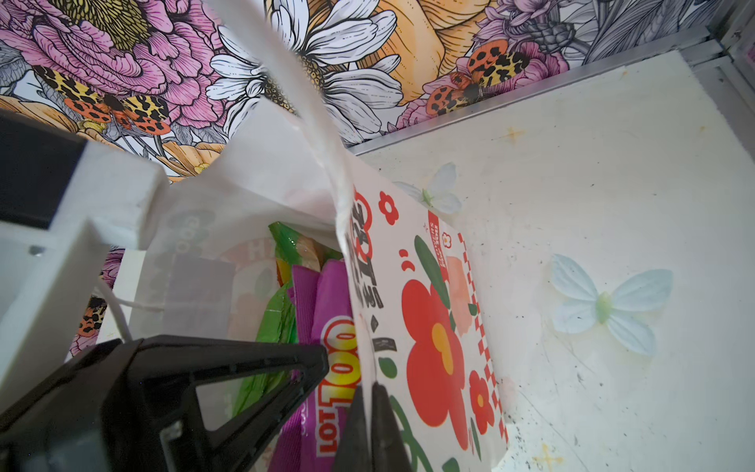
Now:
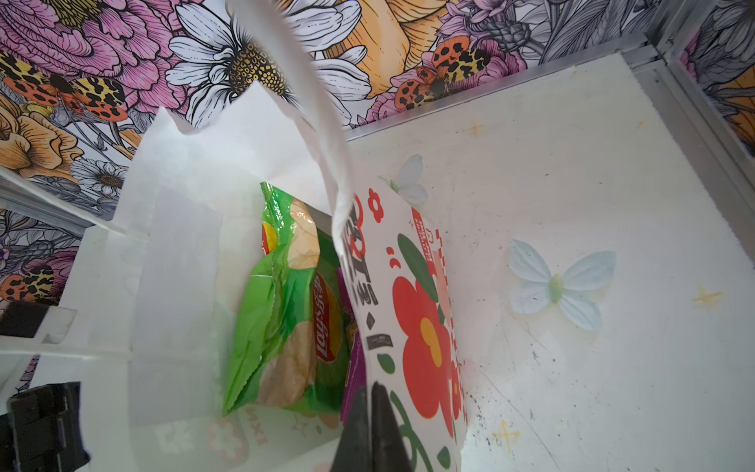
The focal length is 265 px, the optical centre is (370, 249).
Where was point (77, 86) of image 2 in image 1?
[127, 104]
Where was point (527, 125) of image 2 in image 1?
[569, 131]
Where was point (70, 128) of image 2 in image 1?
[119, 141]
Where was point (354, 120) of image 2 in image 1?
[384, 128]
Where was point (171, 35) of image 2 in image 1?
[213, 54]
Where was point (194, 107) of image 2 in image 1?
[230, 119]
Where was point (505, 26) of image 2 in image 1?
[547, 27]
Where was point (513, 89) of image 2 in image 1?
[555, 92]
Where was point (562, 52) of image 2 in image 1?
[609, 51]
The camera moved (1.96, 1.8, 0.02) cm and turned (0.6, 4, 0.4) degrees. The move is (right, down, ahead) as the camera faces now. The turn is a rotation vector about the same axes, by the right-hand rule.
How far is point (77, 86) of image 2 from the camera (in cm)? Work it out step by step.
Match in image 1: (127, 104)
Lens distortion: small, but non-square pixels can throw off triangulation
Depth ≈ 39.2 cm
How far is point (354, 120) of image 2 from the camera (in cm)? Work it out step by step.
Match in image 1: (384, 128)
Lens distortion: small, but non-square pixels can throw off triangulation
Depth ≈ 48.4 cm
